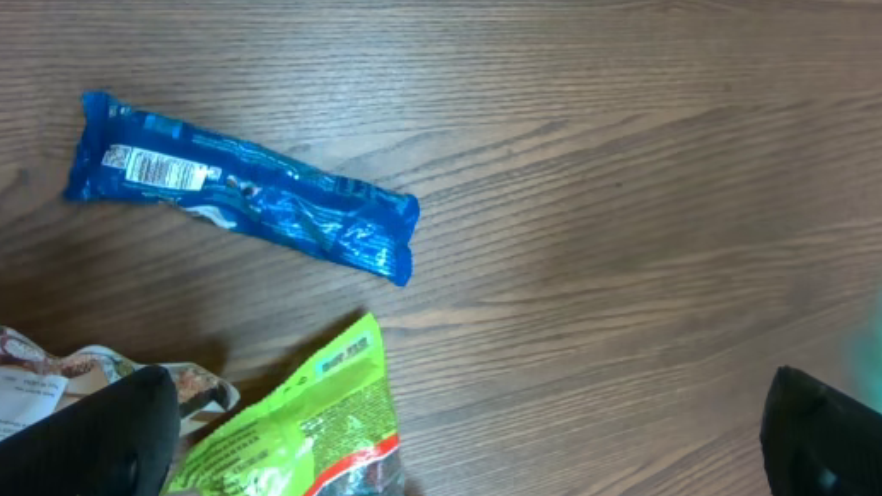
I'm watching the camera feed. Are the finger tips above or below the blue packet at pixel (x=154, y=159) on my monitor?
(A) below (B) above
A
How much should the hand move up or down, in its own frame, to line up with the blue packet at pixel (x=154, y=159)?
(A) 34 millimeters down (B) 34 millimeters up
A
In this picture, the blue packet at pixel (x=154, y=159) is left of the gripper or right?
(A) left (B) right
A
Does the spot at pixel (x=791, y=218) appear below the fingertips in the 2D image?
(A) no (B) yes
A
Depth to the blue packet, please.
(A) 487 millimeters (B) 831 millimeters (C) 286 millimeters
C
